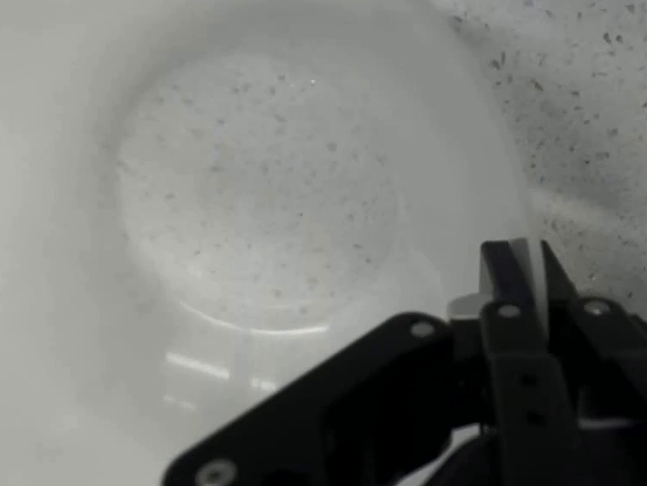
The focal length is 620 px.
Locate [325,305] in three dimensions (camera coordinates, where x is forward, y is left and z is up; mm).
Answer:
(245, -1, -24)

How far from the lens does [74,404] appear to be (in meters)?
0.247

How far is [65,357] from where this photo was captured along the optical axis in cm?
24.9

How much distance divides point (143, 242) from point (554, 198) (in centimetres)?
15.6

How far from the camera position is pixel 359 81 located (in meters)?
0.210

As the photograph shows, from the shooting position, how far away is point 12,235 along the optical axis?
0.240m

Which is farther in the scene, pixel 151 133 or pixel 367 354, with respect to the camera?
pixel 151 133

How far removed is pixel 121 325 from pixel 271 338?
5.8 centimetres

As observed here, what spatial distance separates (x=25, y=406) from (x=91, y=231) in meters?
0.065

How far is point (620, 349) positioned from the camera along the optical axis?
0.104 m

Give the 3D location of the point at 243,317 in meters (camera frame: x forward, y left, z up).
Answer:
(0.256, 0.031, -0.029)

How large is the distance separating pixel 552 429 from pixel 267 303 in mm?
176

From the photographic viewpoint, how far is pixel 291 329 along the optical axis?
25.2cm

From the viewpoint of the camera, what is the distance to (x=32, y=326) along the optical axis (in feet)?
0.806

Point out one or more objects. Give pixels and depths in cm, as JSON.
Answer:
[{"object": "bowl", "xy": [194, 207], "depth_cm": 24.2}]

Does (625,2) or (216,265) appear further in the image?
(216,265)

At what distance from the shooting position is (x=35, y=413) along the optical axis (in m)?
0.242

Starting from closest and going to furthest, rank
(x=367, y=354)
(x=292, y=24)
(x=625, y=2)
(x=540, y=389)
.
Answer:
(x=540, y=389) → (x=367, y=354) → (x=625, y=2) → (x=292, y=24)
